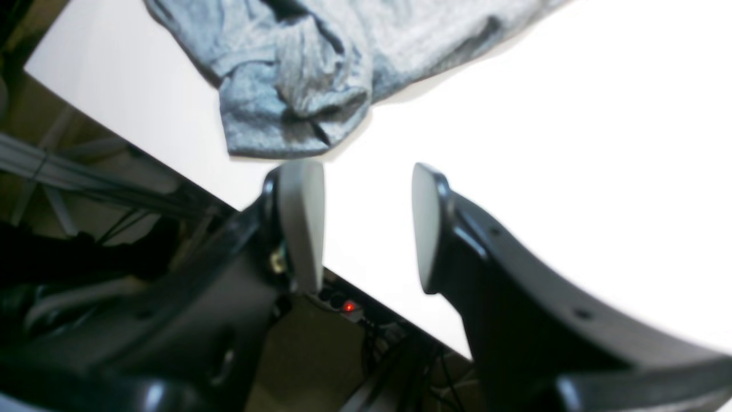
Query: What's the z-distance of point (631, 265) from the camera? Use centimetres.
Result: It's roughly 17.5 centimetres from the lens.
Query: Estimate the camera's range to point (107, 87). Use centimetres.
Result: Roughly 31.9 centimetres.
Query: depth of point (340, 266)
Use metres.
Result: 0.217 metres, roughly.
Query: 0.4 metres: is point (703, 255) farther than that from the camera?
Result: no
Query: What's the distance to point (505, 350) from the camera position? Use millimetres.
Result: About 67 millimetres.
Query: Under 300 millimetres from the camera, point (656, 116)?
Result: yes
